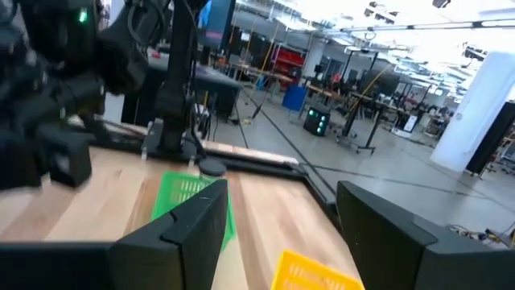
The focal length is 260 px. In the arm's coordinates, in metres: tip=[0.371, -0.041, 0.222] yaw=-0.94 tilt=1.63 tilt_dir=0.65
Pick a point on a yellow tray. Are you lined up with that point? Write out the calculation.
Yellow tray: at (302, 274)
Going straight down, the gripper lands: below the image
Gap right in the image: about 0.108 m
Gap up in the image: about 0.186 m
Image right, in the arm's axes = (cos(yaw), sin(yaw)) = (cos(-0.94), sin(-0.94)) = (0.590, -0.808)
Image up, in the arm's axes = (-sin(yaw), cos(yaw)) = (0.808, 0.590)
Move = gap right * image right + gap up * image up = 0.108 * (0.590, -0.808) + 0.186 * (0.808, 0.590) = (0.214, 0.022) m
Goal = tip + move = (0.371, -0.041) + (0.214, 0.022) = (0.585, -0.019) m
Length of the move = sqrt(0.214^2 + 0.022^2) = 0.215 m
Lined up (within 0.02 m)? 0.215 >= 0.02, so no
